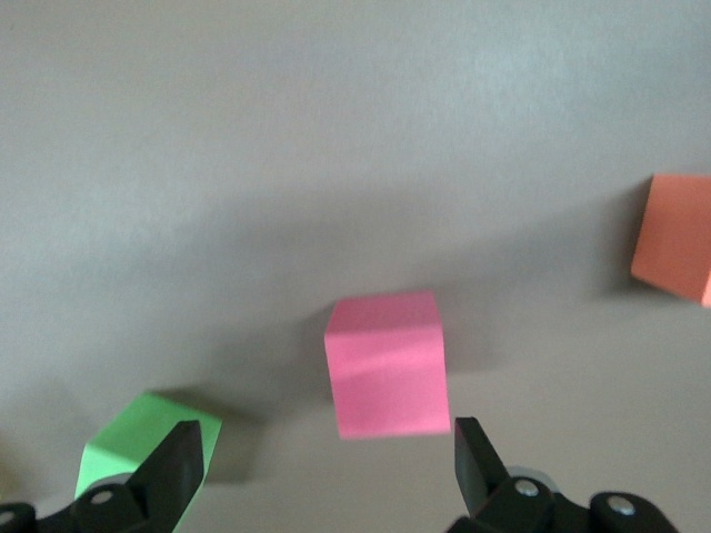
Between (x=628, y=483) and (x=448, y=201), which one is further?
(x=628, y=483)

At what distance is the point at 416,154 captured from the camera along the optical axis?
0.800 feet

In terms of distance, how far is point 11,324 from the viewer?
288mm

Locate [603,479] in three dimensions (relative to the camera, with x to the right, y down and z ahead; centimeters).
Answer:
(16.8, 14.4, 29.1)

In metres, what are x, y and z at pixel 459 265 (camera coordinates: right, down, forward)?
(0.061, -0.001, 0.259)

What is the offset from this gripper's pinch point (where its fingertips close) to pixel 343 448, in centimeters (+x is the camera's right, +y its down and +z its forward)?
(0.1, 6.5, 13.3)

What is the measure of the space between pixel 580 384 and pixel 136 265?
29.4 cm

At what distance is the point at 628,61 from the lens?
0.225 metres

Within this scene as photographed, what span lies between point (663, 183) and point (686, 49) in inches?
2.71

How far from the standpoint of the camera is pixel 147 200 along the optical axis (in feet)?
0.854

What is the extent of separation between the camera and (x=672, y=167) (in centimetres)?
23.7

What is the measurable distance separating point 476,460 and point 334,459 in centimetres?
20.2

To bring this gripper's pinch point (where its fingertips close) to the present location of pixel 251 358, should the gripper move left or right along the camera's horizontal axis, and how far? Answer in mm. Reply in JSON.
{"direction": "left", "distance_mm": 60}

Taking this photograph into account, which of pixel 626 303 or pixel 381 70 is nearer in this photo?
pixel 381 70

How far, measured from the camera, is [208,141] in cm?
24.9

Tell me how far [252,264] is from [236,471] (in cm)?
15.6

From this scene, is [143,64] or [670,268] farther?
[143,64]

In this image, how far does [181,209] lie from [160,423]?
0.456ft

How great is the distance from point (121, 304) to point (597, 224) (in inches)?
11.77

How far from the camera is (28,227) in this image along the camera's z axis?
0.884 feet

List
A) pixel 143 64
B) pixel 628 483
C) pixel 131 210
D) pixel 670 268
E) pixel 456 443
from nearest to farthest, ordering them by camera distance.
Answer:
pixel 456 443, pixel 670 268, pixel 143 64, pixel 131 210, pixel 628 483

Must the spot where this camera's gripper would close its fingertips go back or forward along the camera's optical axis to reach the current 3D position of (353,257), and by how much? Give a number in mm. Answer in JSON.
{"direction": "forward", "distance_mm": 98}

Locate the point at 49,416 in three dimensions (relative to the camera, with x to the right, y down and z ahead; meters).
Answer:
(-0.222, 0.107, 0.306)

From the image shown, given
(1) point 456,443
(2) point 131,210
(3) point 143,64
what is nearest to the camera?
(1) point 456,443

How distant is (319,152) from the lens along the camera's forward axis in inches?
9.72

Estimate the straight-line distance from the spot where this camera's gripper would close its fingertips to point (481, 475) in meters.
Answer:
0.065

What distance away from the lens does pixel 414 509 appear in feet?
1.007
